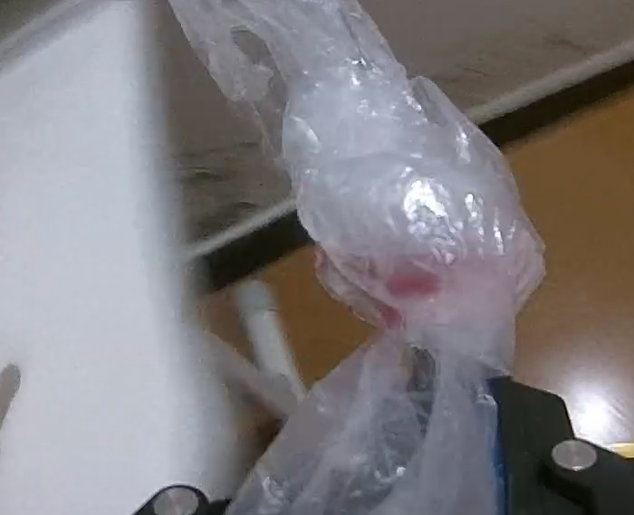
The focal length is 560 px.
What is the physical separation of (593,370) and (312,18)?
0.761 meters

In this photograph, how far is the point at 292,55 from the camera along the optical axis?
0.119 m

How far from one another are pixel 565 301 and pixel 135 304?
74.7 centimetres

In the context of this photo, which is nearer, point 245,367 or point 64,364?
point 64,364

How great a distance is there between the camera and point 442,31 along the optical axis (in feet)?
2.504

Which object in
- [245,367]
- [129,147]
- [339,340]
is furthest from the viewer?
[339,340]

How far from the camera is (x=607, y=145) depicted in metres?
0.921

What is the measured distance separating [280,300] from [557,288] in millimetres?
470

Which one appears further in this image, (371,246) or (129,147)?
(129,147)

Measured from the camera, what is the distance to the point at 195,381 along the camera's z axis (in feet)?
0.593

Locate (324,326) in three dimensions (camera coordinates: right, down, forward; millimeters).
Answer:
(11, 114, 925)

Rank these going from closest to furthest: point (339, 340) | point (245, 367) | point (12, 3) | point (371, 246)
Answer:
point (371, 246) < point (12, 3) < point (245, 367) < point (339, 340)

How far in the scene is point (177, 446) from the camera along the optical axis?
0.168 metres

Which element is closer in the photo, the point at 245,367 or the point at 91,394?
the point at 91,394

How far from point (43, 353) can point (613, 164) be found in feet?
3.170

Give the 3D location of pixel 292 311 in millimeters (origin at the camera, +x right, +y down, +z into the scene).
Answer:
(-43, 93, 960)

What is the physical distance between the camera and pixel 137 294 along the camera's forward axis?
0.679 feet

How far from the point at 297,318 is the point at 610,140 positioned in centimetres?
66.3

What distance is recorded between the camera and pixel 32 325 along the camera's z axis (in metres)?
0.220

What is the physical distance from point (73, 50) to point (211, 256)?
0.638 metres

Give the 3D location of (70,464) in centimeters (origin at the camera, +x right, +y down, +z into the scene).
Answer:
(-9.3, 7.4, 17.8)

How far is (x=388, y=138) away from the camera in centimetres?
11.0

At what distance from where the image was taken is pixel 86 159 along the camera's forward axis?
0.269 m
